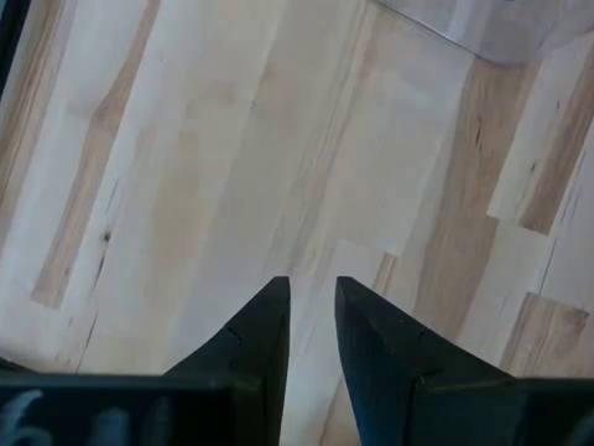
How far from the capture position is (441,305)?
283 mm

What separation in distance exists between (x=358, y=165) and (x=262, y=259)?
95mm

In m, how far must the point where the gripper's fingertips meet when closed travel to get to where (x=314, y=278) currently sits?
0.177

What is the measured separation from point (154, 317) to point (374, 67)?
23.9cm

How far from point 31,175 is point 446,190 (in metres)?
0.303

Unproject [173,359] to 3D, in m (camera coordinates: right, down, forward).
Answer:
(-0.091, 0.101, 0.290)

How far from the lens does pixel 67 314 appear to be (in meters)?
0.292

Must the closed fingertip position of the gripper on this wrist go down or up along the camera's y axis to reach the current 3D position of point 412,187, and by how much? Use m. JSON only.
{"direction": "up", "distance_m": 0.045}

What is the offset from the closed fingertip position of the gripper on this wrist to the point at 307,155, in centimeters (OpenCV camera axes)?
(0.2, -6.8, 17.5)

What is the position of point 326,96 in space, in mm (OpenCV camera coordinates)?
(20, -89, 284)

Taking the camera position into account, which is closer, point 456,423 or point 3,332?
point 456,423

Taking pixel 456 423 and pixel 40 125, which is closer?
pixel 456 423

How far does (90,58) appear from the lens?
288 mm

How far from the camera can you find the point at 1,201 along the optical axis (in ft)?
0.958

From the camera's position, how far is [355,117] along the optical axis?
11.16 inches

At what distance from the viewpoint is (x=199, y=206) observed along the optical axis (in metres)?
0.288

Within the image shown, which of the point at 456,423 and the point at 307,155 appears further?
the point at 307,155

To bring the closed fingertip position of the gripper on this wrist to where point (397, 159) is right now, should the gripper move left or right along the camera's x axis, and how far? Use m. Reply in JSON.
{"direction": "right", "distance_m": 0.065}

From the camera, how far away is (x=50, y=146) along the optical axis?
0.290m

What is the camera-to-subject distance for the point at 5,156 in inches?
11.47

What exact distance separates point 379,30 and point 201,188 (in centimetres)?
16.8

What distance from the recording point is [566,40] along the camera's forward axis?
278mm

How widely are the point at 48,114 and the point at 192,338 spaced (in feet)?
0.649

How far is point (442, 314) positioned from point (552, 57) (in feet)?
0.624

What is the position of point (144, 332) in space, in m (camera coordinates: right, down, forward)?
(-0.113, 0.081, 0.290)
